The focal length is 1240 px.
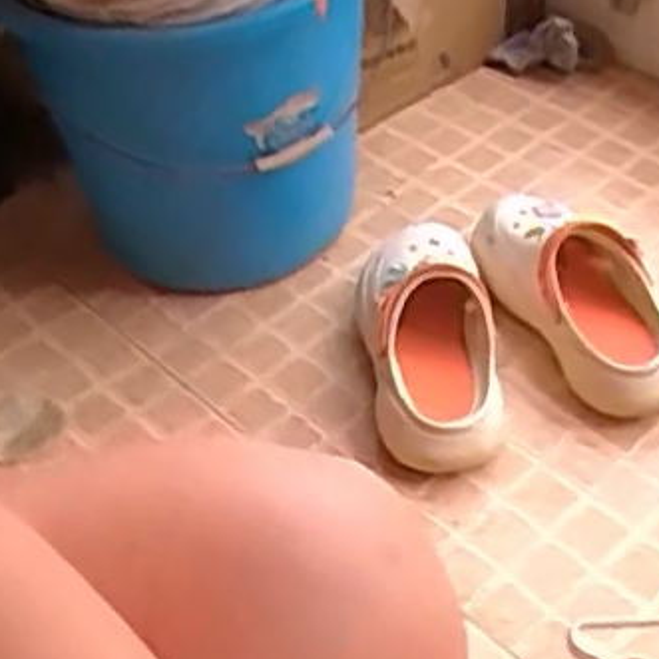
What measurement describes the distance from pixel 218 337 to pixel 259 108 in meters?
0.246

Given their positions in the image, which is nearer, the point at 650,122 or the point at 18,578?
the point at 18,578

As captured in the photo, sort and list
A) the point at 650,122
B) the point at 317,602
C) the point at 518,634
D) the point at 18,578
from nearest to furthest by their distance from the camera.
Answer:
the point at 18,578
the point at 317,602
the point at 518,634
the point at 650,122

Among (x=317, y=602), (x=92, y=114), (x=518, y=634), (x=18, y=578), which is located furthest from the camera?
(x=92, y=114)

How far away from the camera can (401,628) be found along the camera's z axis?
37.2cm

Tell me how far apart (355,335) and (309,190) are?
0.140m

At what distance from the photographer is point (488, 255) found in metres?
1.161

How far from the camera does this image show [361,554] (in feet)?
1.202

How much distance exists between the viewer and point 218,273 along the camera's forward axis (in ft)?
3.804

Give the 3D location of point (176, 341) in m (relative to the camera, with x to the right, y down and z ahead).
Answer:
(-0.143, 0.010, 1.174)

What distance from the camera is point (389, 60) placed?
1.303 metres

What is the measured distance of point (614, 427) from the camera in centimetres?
106.6

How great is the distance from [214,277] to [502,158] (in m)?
0.372

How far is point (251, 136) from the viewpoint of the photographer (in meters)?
1.060

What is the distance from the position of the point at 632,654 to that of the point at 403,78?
0.726 m

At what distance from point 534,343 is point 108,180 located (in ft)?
1.336

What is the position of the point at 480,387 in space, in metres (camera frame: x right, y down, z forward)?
(0.132, 0.050, 1.080)

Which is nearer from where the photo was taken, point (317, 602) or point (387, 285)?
point (317, 602)

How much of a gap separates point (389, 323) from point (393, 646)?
28.69 inches

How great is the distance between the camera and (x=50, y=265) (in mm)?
1259

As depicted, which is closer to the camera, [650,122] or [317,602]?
[317,602]

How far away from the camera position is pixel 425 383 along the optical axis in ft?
3.634

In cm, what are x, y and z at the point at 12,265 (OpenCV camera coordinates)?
(-31.6, -6.5, 126.4)
